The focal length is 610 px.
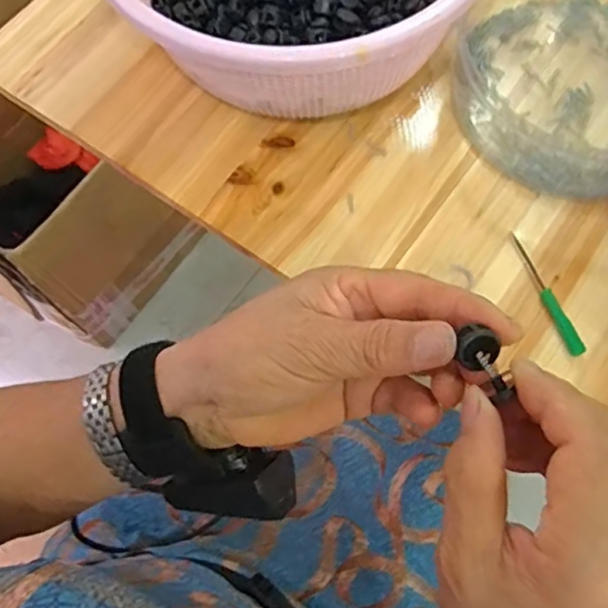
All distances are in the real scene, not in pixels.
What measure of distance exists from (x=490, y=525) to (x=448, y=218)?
280mm

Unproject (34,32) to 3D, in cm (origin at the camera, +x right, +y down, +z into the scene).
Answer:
(-21.9, -22.1, 53.7)

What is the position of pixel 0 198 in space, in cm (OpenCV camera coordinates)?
(-62.9, -21.5, 134.1)

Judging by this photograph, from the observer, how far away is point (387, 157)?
18.16 inches

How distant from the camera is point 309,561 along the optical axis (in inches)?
21.64

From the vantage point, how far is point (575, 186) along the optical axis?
427 millimetres

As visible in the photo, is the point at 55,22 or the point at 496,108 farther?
the point at 55,22

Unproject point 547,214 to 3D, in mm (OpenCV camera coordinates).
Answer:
(176, -64, 431)

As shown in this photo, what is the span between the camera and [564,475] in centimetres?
17.8

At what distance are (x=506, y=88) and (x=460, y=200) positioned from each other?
106mm

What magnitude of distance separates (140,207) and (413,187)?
70.4 centimetres

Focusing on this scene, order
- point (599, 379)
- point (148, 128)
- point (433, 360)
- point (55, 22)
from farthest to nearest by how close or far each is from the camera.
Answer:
1. point (55, 22)
2. point (148, 128)
3. point (599, 379)
4. point (433, 360)

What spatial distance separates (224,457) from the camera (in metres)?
0.297

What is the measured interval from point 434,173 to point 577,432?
304 millimetres

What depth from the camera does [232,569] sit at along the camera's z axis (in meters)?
0.460

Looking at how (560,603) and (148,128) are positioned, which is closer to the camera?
(560,603)

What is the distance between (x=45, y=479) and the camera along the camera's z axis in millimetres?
303

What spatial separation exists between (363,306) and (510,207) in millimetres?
228

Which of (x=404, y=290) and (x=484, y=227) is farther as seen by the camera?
(x=484, y=227)

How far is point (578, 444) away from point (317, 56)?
278mm

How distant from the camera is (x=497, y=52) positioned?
0.490 meters

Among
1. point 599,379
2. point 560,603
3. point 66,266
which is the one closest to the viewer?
point 560,603

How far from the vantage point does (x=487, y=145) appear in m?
0.458
